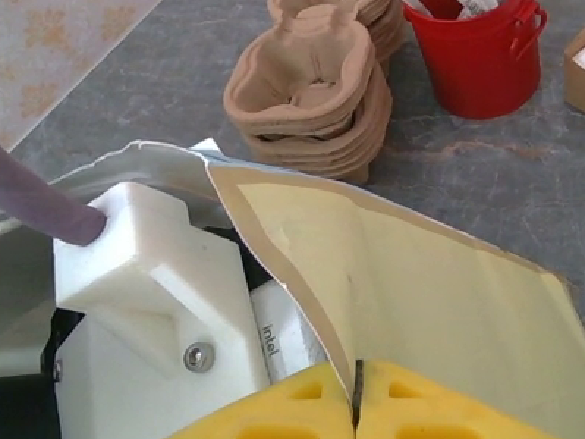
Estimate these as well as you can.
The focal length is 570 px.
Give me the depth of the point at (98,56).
approx. 31.3 inches

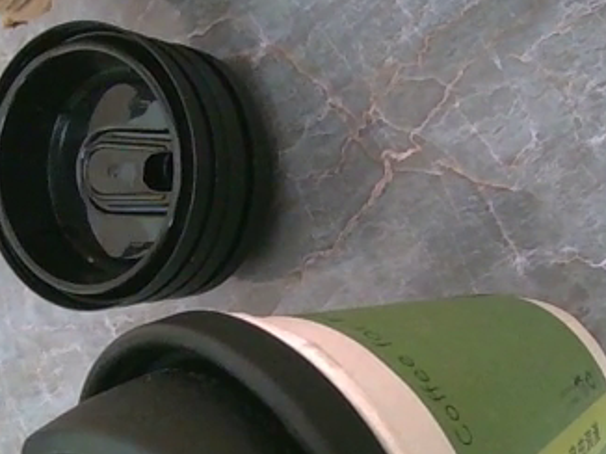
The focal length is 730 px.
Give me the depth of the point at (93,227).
approx. 10.3 inches

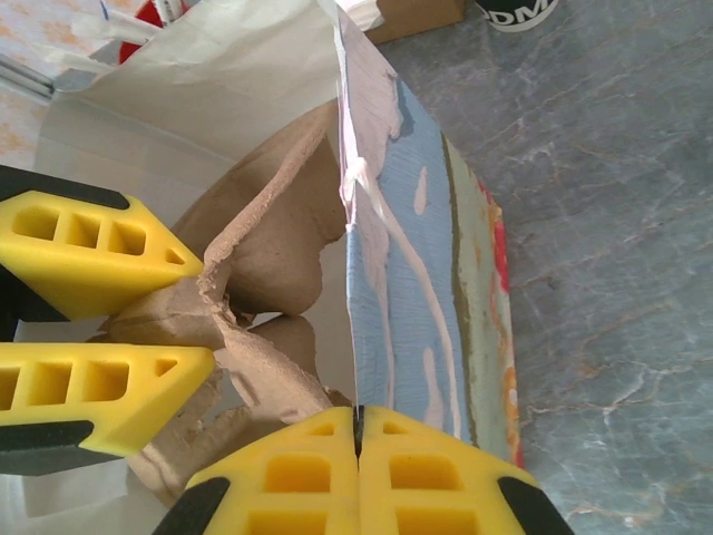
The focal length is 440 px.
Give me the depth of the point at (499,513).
approx. 2.2 inches

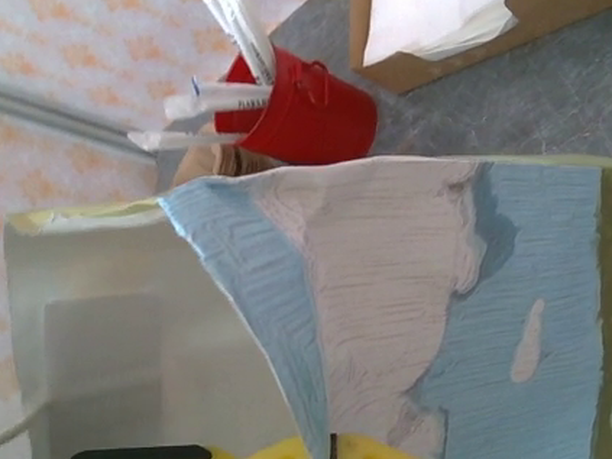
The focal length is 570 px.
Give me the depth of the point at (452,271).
approx. 5.2 inches

